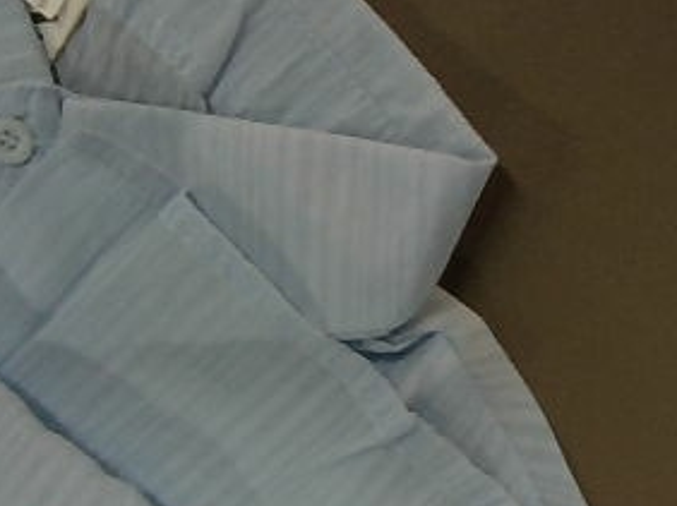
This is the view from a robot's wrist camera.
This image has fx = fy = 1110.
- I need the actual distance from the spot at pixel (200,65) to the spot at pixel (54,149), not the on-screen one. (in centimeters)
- Roughly 3.9cm
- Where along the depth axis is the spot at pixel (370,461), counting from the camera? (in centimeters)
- Roughly 26.0cm
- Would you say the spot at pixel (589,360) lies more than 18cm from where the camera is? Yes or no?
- Yes
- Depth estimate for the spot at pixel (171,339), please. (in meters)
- Roughly 0.260m
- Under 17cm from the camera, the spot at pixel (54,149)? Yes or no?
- No
